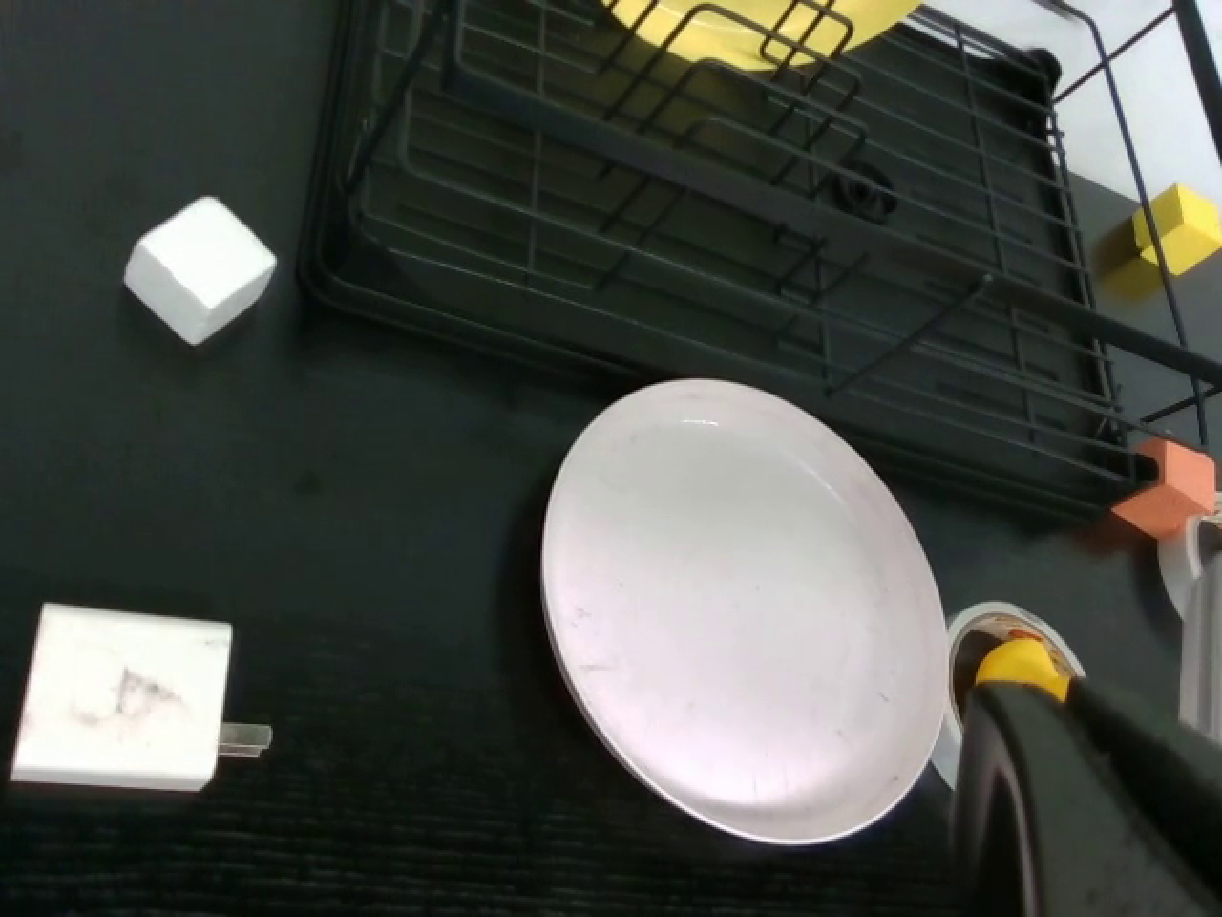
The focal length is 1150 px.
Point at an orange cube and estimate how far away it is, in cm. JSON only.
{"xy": [1165, 488], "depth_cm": 60.9}
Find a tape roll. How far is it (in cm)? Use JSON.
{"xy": [969, 627], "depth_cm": 53.3}
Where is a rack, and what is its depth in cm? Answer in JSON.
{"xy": [764, 213], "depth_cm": 41.6}
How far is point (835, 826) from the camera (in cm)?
44.6
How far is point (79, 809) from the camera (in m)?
0.34
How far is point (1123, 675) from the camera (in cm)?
58.2
